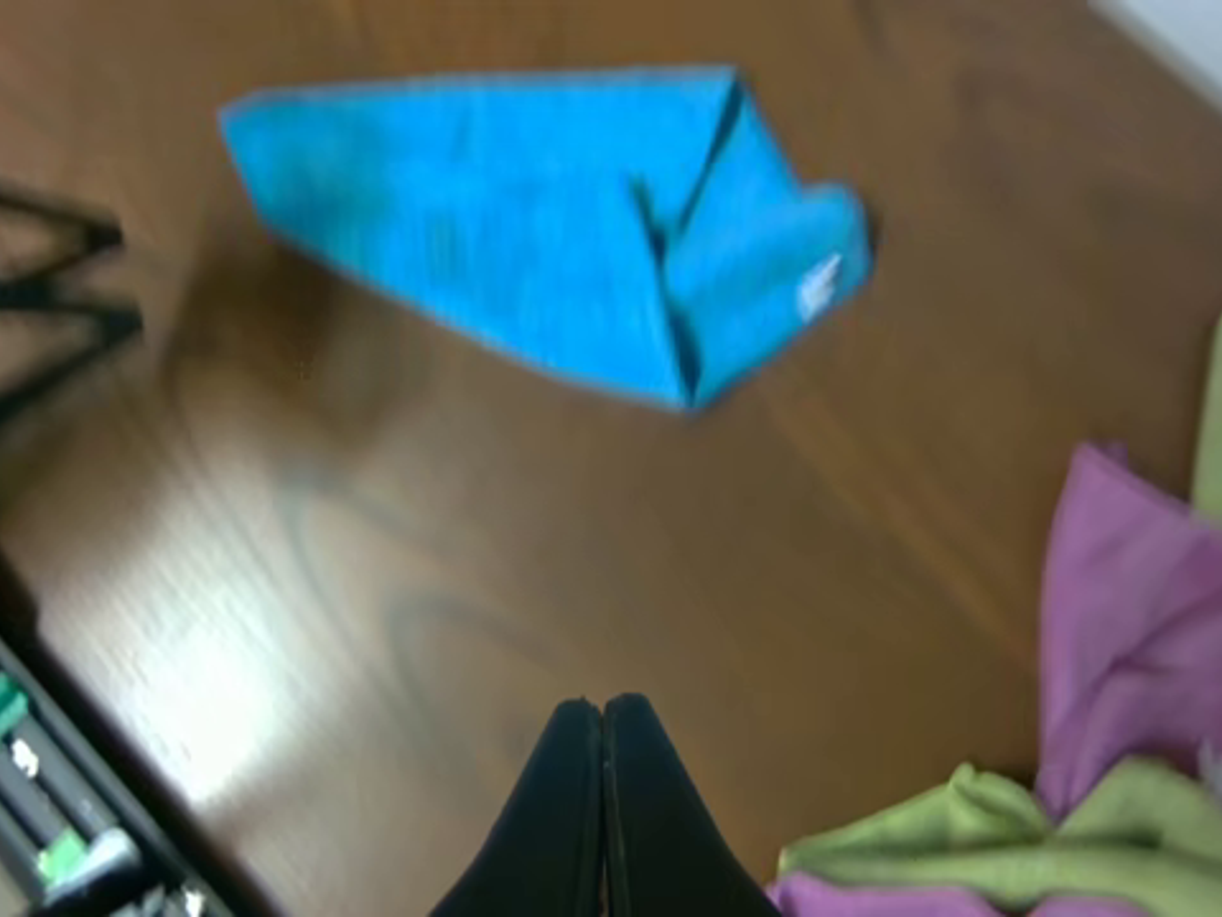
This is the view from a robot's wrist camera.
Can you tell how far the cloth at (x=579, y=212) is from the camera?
That's 19.2 inches.
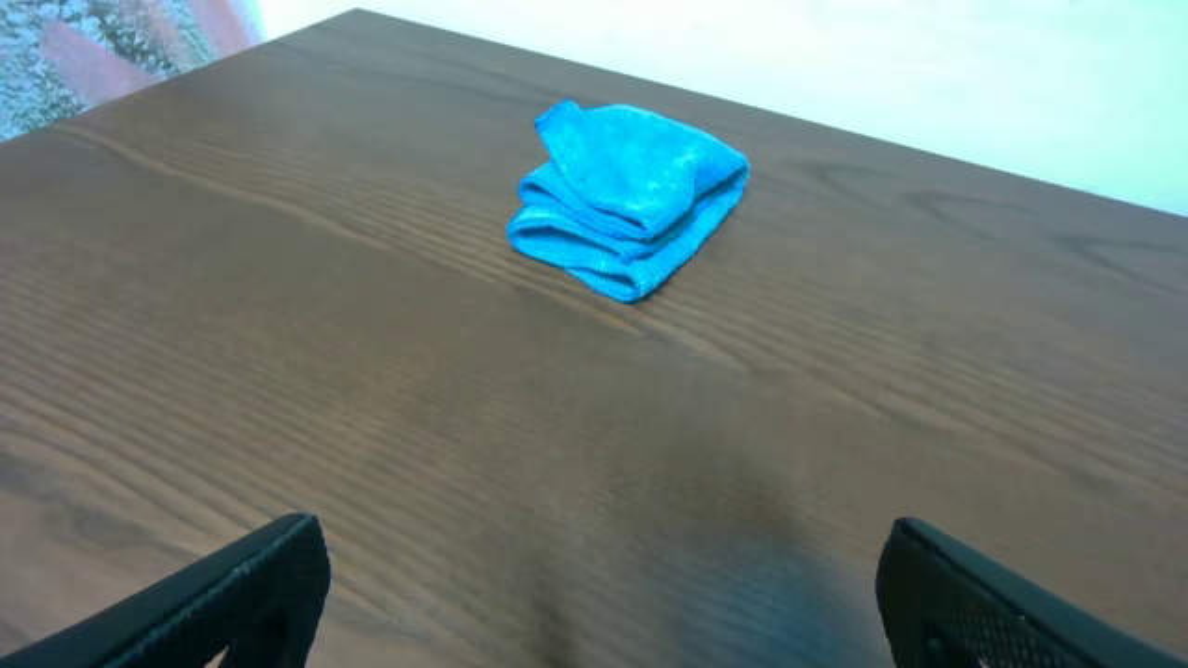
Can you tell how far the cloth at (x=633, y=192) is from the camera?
That's 14.3 inches.
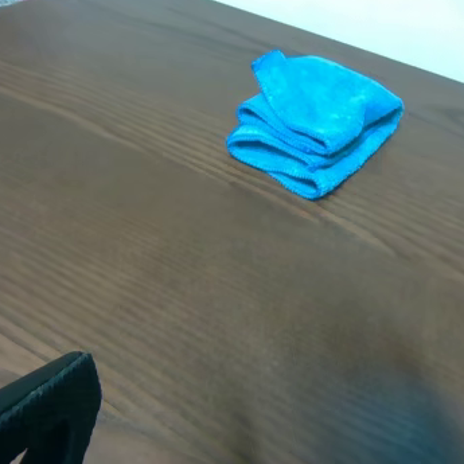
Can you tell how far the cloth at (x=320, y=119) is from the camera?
That's 14.3 inches.
